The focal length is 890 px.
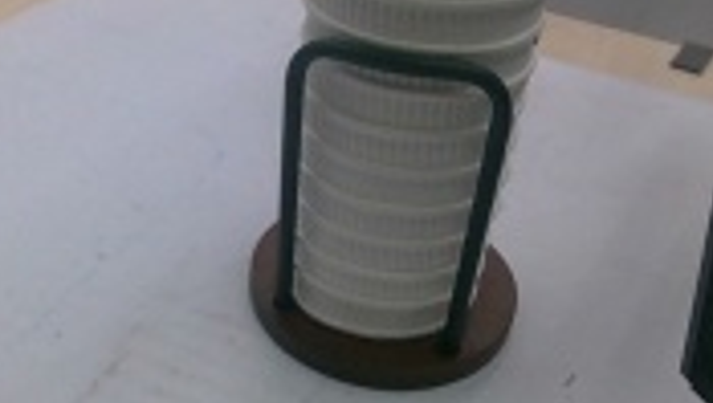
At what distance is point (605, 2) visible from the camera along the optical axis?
7.831ft

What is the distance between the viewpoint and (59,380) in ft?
1.025

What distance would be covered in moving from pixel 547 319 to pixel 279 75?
0.753 feet

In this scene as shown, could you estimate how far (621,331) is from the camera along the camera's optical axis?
37.2 cm

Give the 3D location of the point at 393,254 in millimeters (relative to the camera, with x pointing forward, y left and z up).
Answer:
(310, -12, -18)

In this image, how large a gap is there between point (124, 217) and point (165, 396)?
4.33 inches

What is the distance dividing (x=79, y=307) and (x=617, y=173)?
0.917 feet

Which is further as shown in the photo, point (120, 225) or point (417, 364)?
point (120, 225)

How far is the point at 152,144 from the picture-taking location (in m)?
0.445

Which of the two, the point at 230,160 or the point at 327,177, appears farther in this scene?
the point at 230,160

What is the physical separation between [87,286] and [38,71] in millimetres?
195

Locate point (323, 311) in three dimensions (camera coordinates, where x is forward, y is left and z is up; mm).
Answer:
(332, 13, -41)

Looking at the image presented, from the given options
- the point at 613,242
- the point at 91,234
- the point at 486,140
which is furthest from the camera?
the point at 613,242

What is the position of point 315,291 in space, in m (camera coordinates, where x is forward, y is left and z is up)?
(0.331, 0.016, -0.033)

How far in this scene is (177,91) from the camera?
0.492 m

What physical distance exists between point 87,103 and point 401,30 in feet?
0.854

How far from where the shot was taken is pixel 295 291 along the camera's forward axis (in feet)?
1.109

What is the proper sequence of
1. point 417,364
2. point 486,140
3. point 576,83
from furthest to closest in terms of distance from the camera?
point 576,83 → point 417,364 → point 486,140

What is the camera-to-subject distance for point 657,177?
1.552 feet

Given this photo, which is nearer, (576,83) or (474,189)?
(474,189)

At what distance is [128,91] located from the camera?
1.596ft

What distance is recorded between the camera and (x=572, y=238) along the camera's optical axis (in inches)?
16.56

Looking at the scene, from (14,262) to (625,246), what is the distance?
0.895 ft
